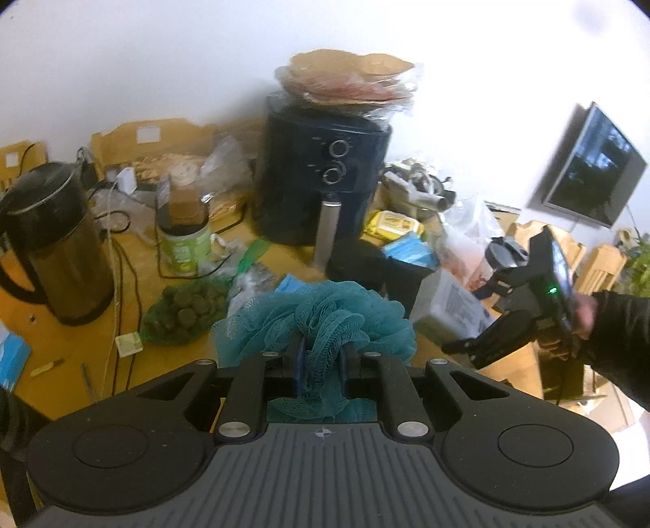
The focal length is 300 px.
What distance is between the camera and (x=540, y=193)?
112.5 cm

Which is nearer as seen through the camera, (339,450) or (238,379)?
(339,450)

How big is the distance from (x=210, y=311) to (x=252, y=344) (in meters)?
0.35

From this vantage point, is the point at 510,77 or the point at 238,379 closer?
the point at 238,379

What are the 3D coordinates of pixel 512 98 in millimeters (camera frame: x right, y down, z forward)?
(682, -617, 795)

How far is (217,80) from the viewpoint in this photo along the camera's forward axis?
0.67m

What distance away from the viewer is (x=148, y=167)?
2.139 ft

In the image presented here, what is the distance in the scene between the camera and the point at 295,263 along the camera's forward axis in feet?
2.01

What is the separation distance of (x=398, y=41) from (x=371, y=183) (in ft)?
1.65

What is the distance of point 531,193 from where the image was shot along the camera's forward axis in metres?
1.12

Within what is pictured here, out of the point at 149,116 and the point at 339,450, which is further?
the point at 149,116

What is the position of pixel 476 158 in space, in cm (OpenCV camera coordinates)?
(57.9, -42.1, 97.5)

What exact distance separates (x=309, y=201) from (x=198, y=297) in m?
0.27

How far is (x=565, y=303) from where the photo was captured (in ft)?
0.68

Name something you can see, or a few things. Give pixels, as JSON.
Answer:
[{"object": "wooden table", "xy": [49, 333]}]

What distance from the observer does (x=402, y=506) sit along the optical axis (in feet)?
0.12

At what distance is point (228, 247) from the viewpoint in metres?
0.59

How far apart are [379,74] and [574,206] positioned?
4.425ft
